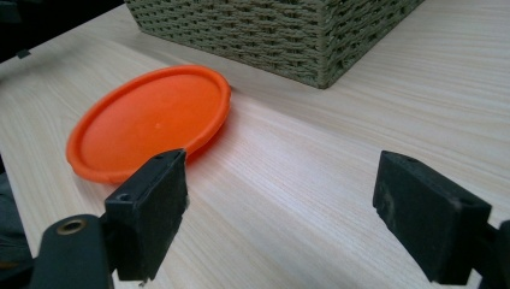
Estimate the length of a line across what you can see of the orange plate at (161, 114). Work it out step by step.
Actual span ≈ 14.8 cm
Opposite edges: (67, 155), (229, 88)
Apparent span = √((229 − 67)² + (155 − 88)²) = 175 px
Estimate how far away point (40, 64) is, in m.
0.469
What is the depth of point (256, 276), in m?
0.141
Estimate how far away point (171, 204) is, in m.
0.082
